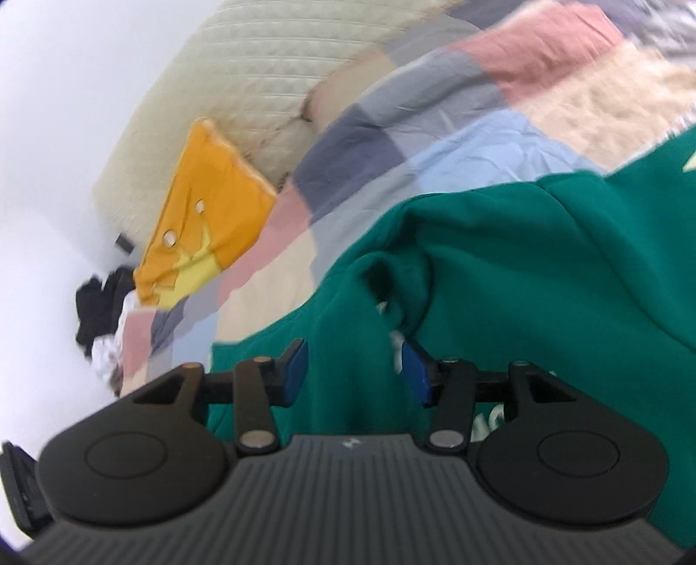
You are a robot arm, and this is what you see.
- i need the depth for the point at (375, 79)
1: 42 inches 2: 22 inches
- 2: 22 inches
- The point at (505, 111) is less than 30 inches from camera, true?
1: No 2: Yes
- 2: Yes
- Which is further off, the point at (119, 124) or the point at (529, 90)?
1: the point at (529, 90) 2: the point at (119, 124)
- 2: the point at (119, 124)
